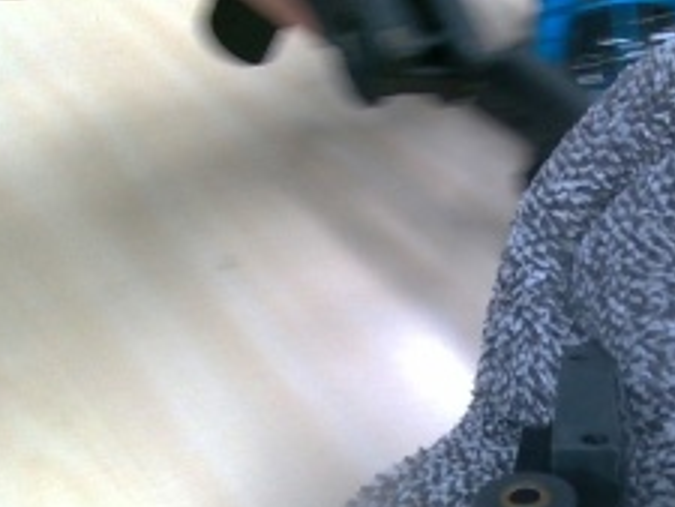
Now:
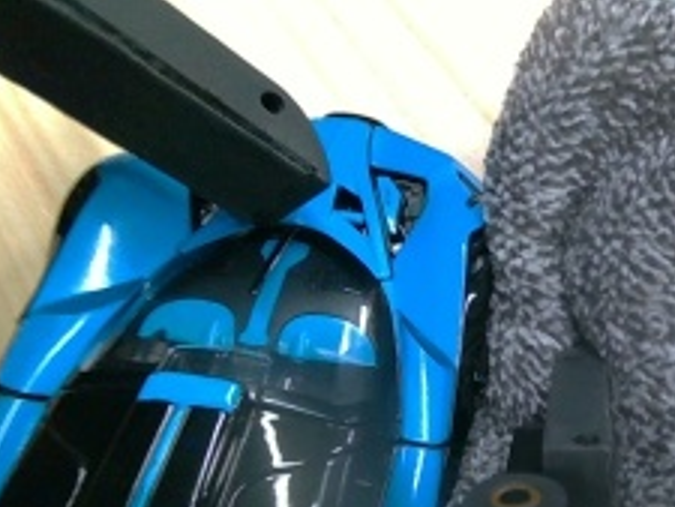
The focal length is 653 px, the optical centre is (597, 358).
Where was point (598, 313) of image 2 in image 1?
moved
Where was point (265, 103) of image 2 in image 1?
moved
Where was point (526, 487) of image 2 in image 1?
on the gripper
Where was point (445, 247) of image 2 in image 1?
out of view
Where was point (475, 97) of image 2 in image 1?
out of view
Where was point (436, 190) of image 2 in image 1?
out of view
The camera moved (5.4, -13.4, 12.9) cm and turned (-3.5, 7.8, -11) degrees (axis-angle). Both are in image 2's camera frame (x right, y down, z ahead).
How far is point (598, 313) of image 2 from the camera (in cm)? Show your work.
Match in image 1: it moved, so can't triangulate
Depth ≈ 8.4 cm
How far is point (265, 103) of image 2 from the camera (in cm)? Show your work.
Match in image 1: it moved, so can't triangulate
Depth ≈ 8.6 cm
